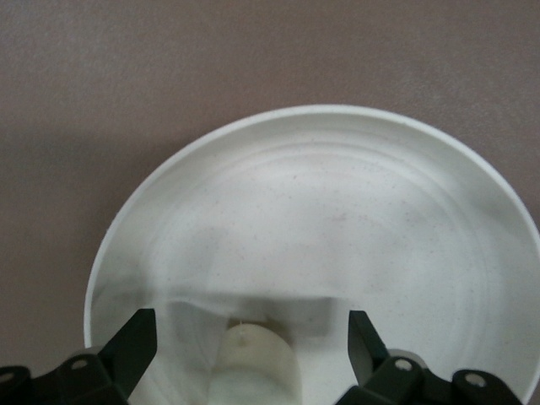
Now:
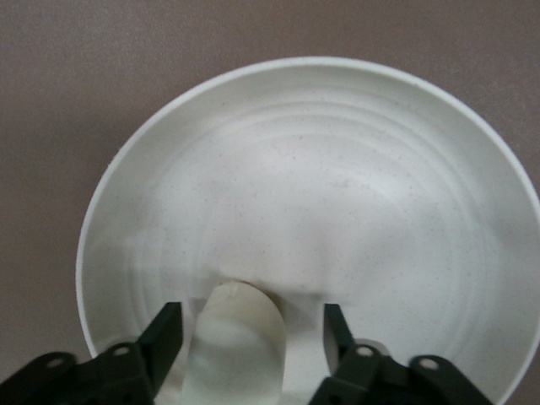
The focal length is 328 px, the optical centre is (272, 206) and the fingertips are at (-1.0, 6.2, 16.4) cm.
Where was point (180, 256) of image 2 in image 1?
[187, 302]
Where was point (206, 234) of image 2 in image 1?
[210, 280]
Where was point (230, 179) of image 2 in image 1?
[229, 224]
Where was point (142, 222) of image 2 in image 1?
[145, 275]
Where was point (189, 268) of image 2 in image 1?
[196, 314]
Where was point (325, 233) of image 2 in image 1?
[328, 266]
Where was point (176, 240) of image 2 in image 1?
[181, 288]
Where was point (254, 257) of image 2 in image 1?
[260, 297]
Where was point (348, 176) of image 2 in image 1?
[345, 209]
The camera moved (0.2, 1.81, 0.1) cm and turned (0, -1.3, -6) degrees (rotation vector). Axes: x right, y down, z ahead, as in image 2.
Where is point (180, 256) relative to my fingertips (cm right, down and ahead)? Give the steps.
Match in image 1: (187, 302)
Lens distortion: small
With the camera's turn undone = (187, 302) rotated by (0, 1.3, 6) degrees = (185, 292)
Shift in y = 292 - 256 = 36 px
Pixels from centre = 292 - 206 = 86 px
Depth = (focal length × move down - pixels from centre × move ahead) / shift = (328 × 1.81 - 86 × 0.1) / 36 = (593.68 - 8.6) / 36 = 585.08 / 36 = 16.3 cm
Right of the camera = (x - centre x) × depth / focal length = (180 - 272) × 16.3 / 328 = -4.6 cm
Down from the camera = (y - centre y) × depth / focal length = (256 - 206) × 16.3 / 328 = 2.5 cm
From the fingertips = (right, down, depth) - fingertips = (-4.6, 2.5, 16.3) - (-1.0, 6.2, 16.4) = (-3.6, -3.7, -0.1) cm
Between the fingers? no
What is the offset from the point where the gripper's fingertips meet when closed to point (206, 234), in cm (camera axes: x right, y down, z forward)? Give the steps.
Match in image 1: (210, 280)
Lens distortion: small
With the camera's turn undone = (210, 280) rotated by (0, 1.3, 6) degrees = (210, 273)
Shift in y = 273 - 234 = 39 px
Pixels from centre = 273 - 206 = 67 px
Depth = (focal length × move down - pixels from centre × move ahead) / shift = (328 × 1.81 - 67 × 0.1) / 39 = (593.68 - 6.7) / 39 = 586.98 / 39 = 15.1 cm
Right of the camera = (x - centre x) × depth / focal length = (206 - 272) × 15.1 / 328 = -3.0 cm
Down from the camera = (y - centre y) × depth / focal length = (234 - 206) × 15.1 / 328 = 1.3 cm
From the fingertips = (right, down, depth) - fingertips = (-3.0, 1.3, 15.1) - (-1.0, 6.2, 16.4) = (-2.0, -4.9, -1.3) cm
Between the fingers? no
